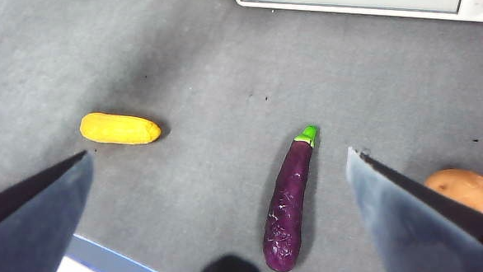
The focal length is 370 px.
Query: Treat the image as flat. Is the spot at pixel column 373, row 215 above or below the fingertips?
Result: below
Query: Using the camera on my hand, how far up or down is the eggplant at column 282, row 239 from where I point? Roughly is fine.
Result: down: 22 cm
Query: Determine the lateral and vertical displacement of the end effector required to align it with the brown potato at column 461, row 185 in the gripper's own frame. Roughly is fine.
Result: right: 22 cm, down: 14 cm
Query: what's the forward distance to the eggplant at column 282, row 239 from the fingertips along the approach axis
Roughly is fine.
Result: approx. 19 cm
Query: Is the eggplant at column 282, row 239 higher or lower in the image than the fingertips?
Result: lower
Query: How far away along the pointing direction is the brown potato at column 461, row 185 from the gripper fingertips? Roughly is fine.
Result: approx. 17 cm
